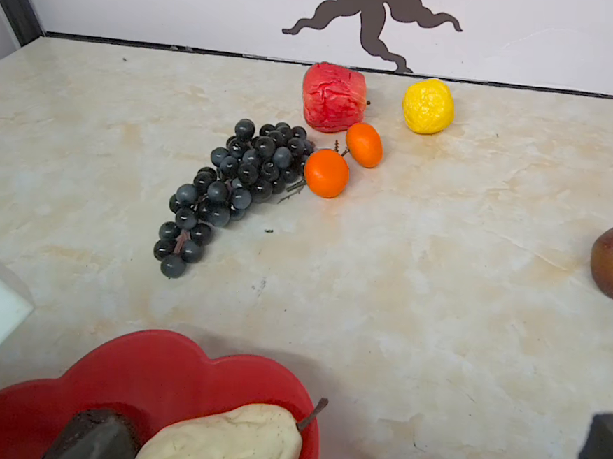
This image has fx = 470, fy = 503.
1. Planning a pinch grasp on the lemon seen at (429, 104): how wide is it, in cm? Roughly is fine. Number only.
5
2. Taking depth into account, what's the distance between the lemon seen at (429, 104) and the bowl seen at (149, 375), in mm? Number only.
343
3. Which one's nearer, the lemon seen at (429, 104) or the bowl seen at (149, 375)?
bowl
